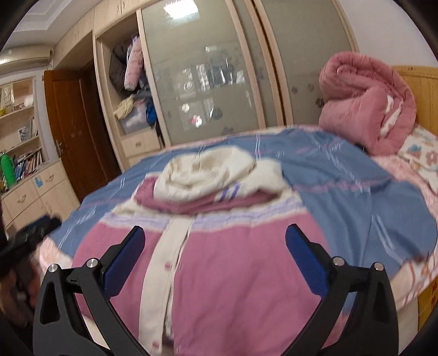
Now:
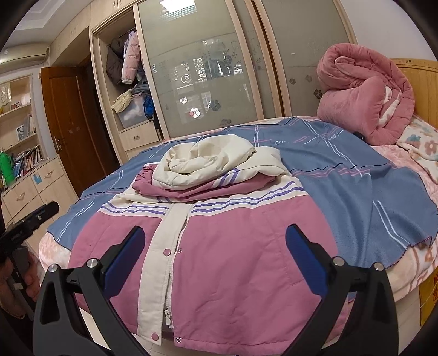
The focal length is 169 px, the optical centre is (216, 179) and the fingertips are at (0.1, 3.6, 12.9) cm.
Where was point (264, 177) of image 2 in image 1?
[265, 194]
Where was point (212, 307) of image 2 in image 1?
[212, 320]
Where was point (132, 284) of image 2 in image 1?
[133, 296]
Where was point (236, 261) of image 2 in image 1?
[235, 278]
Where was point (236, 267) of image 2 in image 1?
[235, 284]
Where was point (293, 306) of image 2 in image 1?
[290, 320]
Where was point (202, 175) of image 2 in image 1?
[203, 190]
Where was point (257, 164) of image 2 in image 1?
[258, 180]
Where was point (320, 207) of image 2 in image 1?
[319, 224]
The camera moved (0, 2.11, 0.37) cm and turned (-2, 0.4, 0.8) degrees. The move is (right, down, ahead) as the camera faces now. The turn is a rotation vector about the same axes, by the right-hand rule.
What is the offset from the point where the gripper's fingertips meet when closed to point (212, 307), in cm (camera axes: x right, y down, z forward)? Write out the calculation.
Same point in image 1: (212, 320)
Lens distortion: too large to triangulate
Depth ≈ 18.5 cm
Right of the camera ≈ -0.6 cm
Down from the camera ≈ 17.9 cm
From the fingertips = (right, down, depth) − fingertips = (-0.6, 17.9, 18.5) − (0.1, 3.6, 12.9) = (-0.7, 14.3, 5.6) cm
Between the fingers? no
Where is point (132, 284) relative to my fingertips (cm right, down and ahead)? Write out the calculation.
Same point in image 1: (133, 296)
Lens distortion: too large to triangulate
Depth ≈ 22.9 cm
Right of the camera ≈ -15.1 cm
Down from the camera ≈ 18.9 cm
From the fingertips = (right, down, depth) − fingertips = (-15.1, 18.9, 22.9) − (0.1, 3.6, 12.9) = (-15.2, 15.3, 10.0) cm
Between the fingers? no
